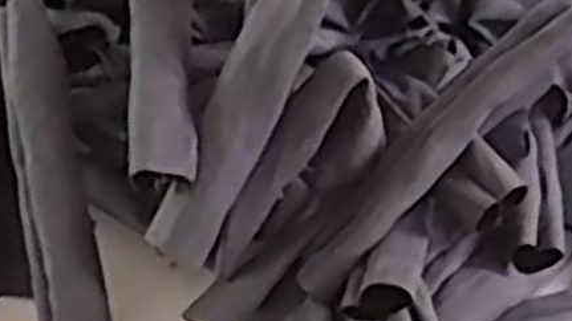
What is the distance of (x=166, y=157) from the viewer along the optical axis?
44.7 centimetres

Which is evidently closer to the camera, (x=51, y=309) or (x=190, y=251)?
(x=190, y=251)

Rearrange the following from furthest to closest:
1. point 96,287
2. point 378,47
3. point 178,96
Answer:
1. point 378,47
2. point 96,287
3. point 178,96

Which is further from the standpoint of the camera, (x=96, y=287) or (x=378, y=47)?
(x=378, y=47)

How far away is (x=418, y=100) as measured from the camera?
52.9 centimetres

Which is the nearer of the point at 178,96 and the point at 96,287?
the point at 178,96

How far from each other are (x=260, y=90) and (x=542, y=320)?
0.18m

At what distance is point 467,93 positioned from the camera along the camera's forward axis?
492mm

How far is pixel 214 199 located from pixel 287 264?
56mm

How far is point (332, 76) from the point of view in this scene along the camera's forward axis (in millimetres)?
460

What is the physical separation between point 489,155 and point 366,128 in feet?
0.20

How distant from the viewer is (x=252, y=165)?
0.47 m

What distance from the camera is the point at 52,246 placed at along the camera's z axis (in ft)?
1.69

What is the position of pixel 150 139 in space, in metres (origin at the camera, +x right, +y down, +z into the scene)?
(-0.056, -0.009, 0.448)

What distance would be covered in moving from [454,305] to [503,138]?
8.5 centimetres

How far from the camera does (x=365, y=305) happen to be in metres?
0.46

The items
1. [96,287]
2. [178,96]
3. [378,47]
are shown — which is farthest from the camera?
[378,47]

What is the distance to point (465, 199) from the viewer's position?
483mm

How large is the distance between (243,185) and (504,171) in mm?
123

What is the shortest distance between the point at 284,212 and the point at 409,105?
0.274 feet

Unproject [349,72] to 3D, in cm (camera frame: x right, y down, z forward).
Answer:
(2.8, -3.9, 45.9)

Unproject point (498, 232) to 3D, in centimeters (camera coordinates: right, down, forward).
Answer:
(10.7, 3.7, 52.2)

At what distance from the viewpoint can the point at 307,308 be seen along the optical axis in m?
0.49
